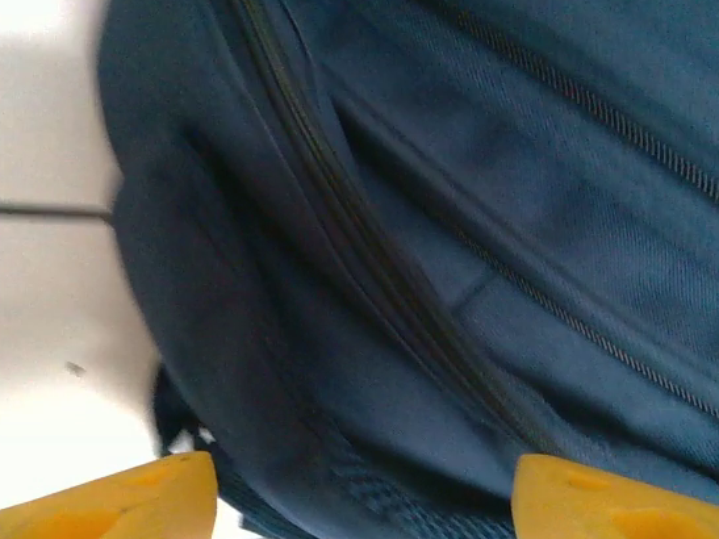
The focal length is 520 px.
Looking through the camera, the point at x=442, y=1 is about 144 millimetres away.
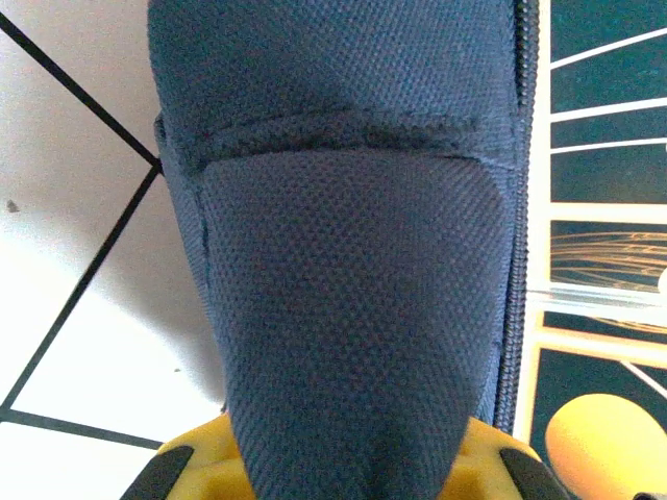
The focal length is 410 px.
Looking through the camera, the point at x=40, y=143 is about 130 millimetres away.
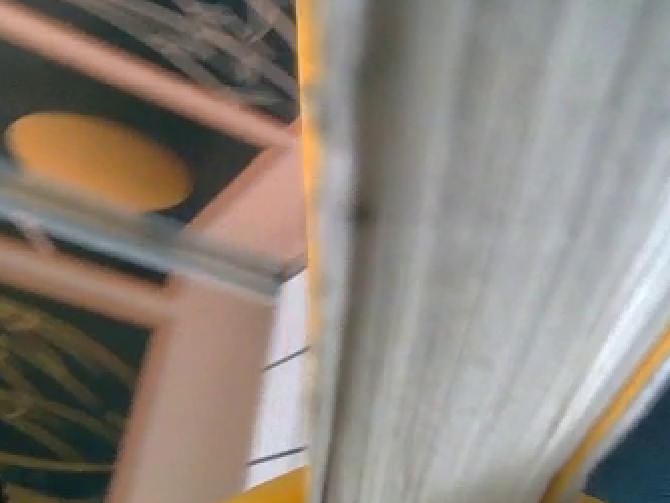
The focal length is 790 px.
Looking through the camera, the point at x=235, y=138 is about 715 millimetres away.
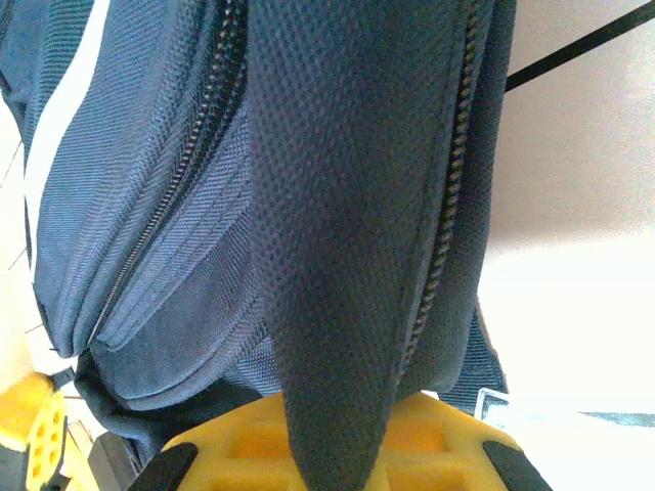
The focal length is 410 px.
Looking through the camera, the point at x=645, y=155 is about 101 millimetres away.
